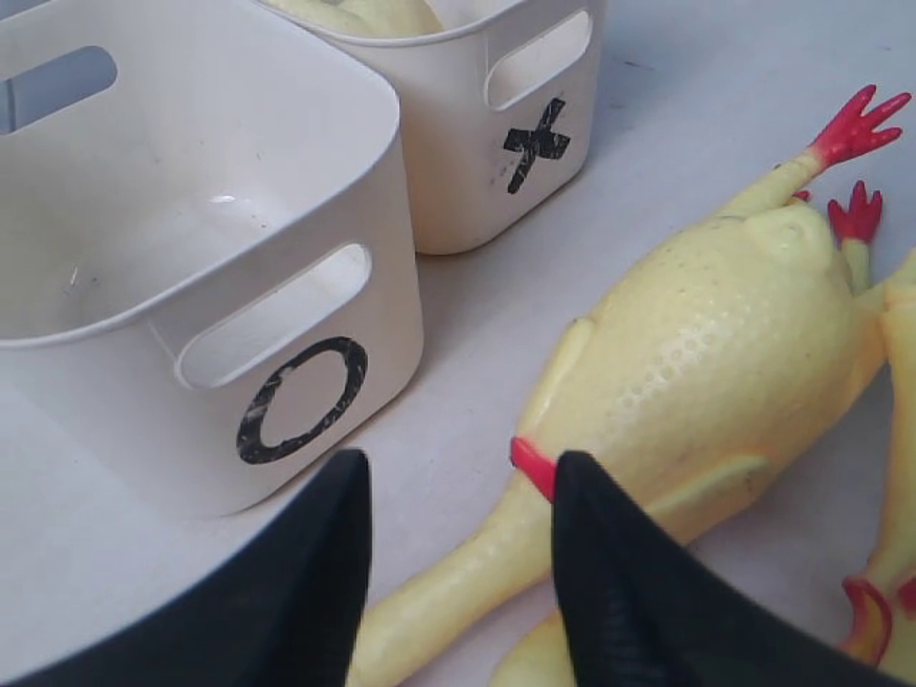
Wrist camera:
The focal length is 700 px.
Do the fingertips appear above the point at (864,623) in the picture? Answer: yes
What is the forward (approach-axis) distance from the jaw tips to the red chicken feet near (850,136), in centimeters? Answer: 20.4 cm
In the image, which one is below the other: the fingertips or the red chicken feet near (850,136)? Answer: the fingertips
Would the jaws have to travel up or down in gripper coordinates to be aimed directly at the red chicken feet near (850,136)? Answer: up
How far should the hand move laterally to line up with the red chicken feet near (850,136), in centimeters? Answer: right: 16.4 cm
